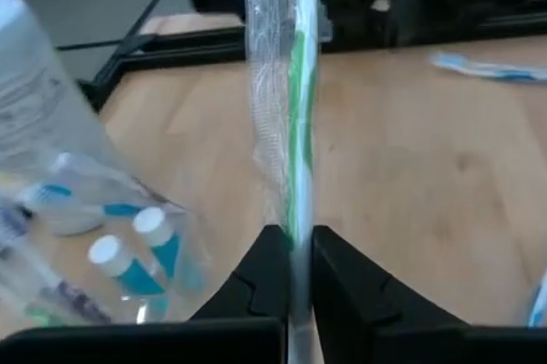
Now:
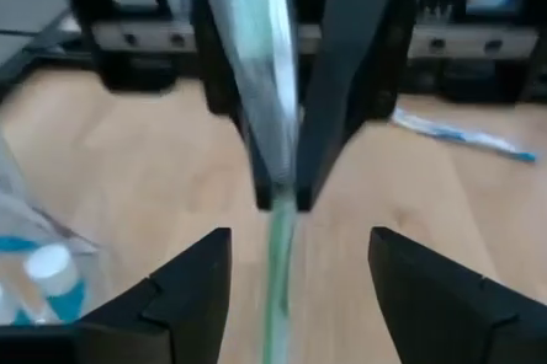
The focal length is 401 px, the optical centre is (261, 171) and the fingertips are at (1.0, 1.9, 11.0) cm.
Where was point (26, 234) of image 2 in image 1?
[132, 201]
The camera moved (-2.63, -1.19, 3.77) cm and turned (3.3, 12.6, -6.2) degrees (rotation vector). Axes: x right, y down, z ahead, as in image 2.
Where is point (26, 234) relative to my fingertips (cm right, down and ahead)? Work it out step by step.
Match in image 1: (132, 201)
Lens distortion: small
Without the rotation = (132, 201) rotated by (-3.3, -12.6, 6.2) degrees = (20, 208)
Parallax in y = 208 − 234 = -26 px
Pixels from centre = 208 − 171 = 37 px
Depth = (focal length × move down − pixels from centre × move ahead) / parallax = (401 × (-1.19) − 37 × 3.77) / (-26) = (-477.19 − 139.49) / (-26) = -616.68 / (-26) = 23.7 cm
Right of the camera ≈ -14.1 cm
Down from the camera ≈ 3.8 cm
From the fingertips = (right, down, depth) − fingertips = (-14.1, 3.8, 23.7) − (1.0, 1.9, 11.0) = (-15.1, 1.9, 12.7) cm
Would the fingertips close on that exact spot? no
